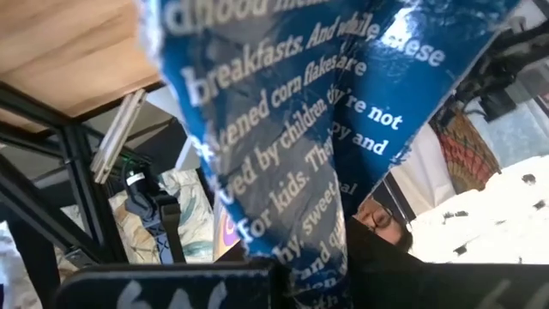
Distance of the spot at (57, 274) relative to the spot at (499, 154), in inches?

163.3 inches

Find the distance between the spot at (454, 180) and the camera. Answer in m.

3.160 meters

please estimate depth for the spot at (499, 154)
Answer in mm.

3088 millimeters

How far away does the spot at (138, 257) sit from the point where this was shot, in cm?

185.2 centimeters

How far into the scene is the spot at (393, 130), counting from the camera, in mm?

108 millimeters

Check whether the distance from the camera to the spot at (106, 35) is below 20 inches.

yes

